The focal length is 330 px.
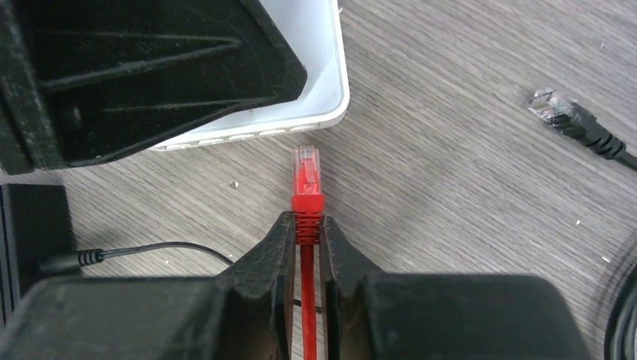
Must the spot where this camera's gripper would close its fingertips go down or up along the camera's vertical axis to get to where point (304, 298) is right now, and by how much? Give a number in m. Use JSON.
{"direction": "down", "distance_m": 0.030}

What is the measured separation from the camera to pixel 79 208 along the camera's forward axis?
6.40 inches

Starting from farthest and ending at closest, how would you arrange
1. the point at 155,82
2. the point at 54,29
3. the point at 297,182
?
1. the point at 297,182
2. the point at 155,82
3. the point at 54,29

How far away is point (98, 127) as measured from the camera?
0.262 feet

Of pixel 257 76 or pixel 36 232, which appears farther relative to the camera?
pixel 36 232

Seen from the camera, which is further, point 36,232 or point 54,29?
point 36,232

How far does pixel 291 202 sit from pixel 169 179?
0.061 meters

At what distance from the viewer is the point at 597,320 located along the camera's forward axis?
0.498ft

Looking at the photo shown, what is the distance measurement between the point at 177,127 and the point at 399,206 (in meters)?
0.104

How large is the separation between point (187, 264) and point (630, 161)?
21.2cm

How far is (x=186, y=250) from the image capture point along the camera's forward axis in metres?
0.161

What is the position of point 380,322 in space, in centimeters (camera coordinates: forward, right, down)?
(3.4, 0.7, 1.5)

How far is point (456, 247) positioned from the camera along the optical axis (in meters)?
0.154

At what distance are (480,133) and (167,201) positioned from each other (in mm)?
154

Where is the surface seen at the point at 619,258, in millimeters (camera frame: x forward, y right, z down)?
(150, 143, 35)

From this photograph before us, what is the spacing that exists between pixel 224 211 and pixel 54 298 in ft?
0.418

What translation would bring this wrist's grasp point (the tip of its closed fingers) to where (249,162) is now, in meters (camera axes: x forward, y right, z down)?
(0.008, -0.029, -0.029)

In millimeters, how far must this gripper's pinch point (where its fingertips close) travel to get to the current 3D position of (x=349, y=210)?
22

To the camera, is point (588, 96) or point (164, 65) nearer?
point (164, 65)

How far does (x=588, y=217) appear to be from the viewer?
5.93 inches

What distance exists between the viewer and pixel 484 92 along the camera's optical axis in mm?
151

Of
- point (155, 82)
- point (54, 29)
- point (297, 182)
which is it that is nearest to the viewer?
point (54, 29)

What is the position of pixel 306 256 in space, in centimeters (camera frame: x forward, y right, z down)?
(13.5, -0.4, 3.0)

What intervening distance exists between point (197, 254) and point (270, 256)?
0.267ft

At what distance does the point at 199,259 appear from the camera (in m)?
0.160

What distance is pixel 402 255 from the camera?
0.510 ft

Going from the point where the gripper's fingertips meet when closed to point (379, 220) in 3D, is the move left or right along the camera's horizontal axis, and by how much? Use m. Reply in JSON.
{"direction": "right", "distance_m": 0.034}
